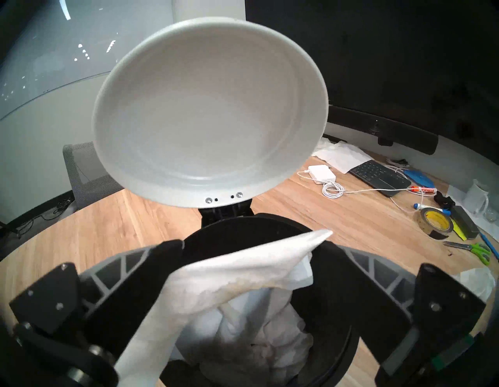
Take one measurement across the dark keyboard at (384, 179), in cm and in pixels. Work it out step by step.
Real span ≈ 17.6 cm
Edges: (358, 165), (401, 188)
Span in pixels = √((401 - 358)² + (188 - 165)²) = 49 px
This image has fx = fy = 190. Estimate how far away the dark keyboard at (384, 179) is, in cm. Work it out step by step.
Distance = focal length × real span / span in pixels = 190 × 17.6 / 49 = 68.2 cm
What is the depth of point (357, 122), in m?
0.727
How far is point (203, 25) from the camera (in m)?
0.075
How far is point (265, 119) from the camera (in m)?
0.173
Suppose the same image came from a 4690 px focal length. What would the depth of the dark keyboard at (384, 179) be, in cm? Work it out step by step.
Distance = focal length × real span / span in pixels = 4690 × 17.6 / 49 = 1684.6 cm
